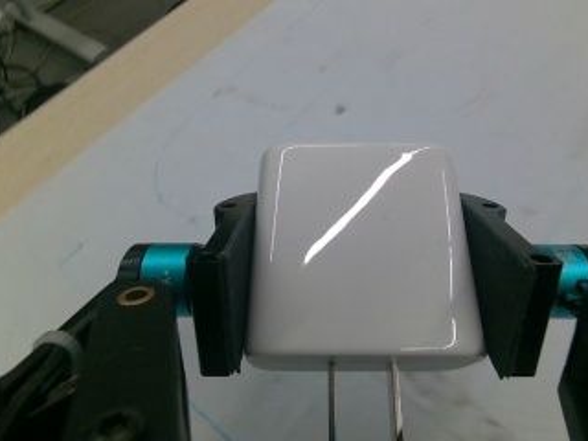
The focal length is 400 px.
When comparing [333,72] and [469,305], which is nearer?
[469,305]

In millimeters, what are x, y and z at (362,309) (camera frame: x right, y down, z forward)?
(15, 19, 86)

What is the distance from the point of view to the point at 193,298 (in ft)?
0.259

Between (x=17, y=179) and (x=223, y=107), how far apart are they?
128mm

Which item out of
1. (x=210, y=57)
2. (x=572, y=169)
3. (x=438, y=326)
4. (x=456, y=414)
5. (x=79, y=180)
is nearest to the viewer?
(x=438, y=326)

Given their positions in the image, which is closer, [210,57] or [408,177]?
[408,177]

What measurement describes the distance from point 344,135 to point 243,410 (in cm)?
13.1

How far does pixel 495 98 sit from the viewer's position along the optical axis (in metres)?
0.196

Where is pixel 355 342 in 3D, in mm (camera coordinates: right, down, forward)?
(13, 26, 84)

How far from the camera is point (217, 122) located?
0.699ft

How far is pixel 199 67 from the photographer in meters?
0.236

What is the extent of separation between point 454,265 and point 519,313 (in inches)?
0.73

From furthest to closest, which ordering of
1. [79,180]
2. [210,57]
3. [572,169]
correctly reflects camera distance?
[210,57]
[79,180]
[572,169]

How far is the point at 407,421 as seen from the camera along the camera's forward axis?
0.134 m

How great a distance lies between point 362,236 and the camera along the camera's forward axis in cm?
9.2

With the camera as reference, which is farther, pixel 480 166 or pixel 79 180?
pixel 79 180

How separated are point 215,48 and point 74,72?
130.9 cm

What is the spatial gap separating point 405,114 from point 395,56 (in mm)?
44

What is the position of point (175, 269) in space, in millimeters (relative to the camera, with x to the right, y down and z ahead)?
(-25, 10, 86)

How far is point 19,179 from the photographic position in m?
0.238

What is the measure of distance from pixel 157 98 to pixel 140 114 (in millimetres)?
14

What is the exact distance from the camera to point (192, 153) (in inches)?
8.08

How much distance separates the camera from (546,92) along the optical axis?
0.636ft
